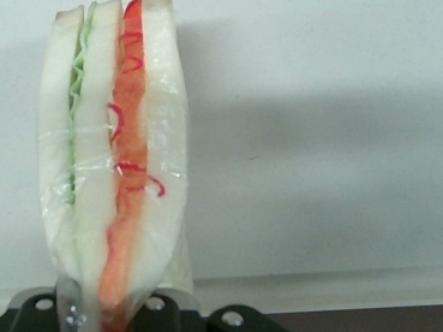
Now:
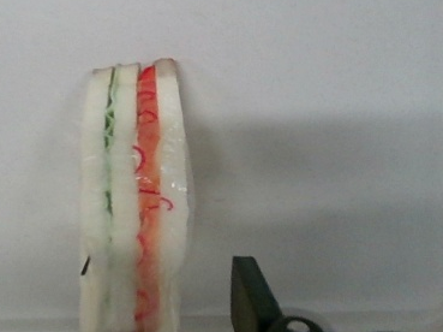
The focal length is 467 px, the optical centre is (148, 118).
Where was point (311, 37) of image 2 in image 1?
out of view
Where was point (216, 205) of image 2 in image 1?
[249, 163]
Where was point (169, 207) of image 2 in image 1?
moved
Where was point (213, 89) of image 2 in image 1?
[242, 43]
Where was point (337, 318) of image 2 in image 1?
[376, 274]
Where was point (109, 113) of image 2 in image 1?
moved
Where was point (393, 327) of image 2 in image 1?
[433, 282]
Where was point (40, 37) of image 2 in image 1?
out of view
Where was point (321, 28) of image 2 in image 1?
out of view
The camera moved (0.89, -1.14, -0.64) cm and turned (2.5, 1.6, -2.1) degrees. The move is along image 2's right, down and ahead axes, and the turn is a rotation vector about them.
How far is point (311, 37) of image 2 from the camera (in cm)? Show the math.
Same point in image 1: out of view, so can't triangulate
Depth ≈ 25.2 cm
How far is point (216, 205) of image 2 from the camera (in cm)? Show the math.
Same point in image 1: (249, 163)
Lens distortion: small
Corrected for the turn = (249, 163) rotated by (-2.5, -1.6, 2.1) degrees = (234, 187)
Shift in x = 234 − 216 = 18 px
Pixels from centre = 234 − 148 = 86 px
Depth = (focal length × move right − pixels from centre × move ahead) / shift = (467 × 0.89 − 86 × (-0.64)) / 18 = (415.63 − (-55.04)) / 18 = 470.67 / 18 = 26.1 cm
